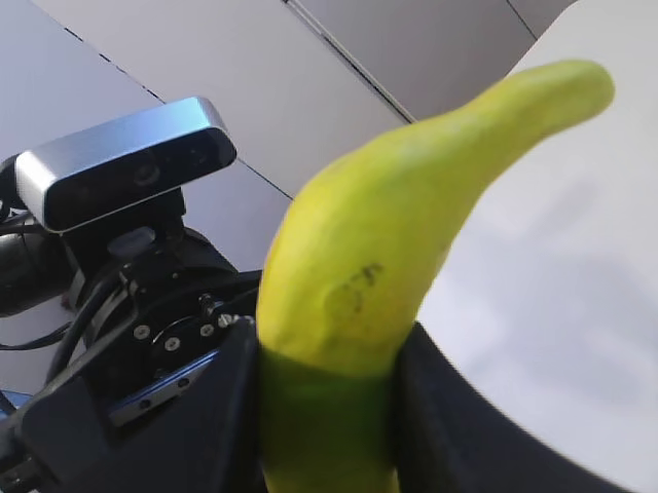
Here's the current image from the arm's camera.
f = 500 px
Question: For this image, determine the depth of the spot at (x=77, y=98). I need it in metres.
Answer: It's 1.21 metres away.

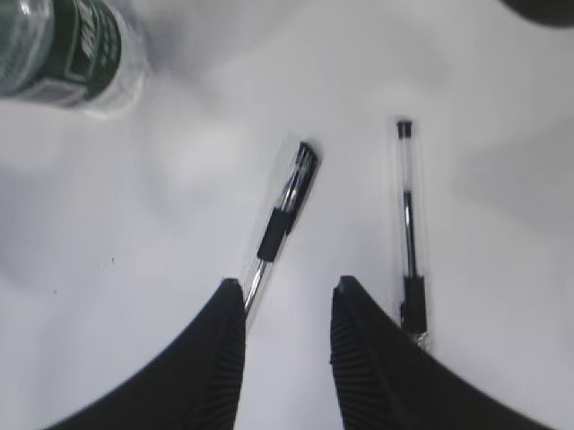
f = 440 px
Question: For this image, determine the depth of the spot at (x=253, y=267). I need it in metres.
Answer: It's 0.25 metres away.

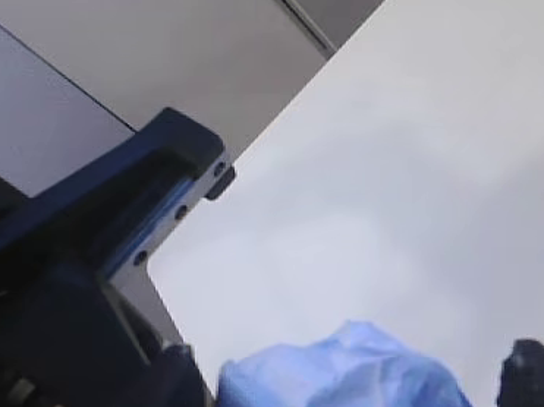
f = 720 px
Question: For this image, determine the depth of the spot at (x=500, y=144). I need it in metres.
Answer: It's 0.56 metres away.

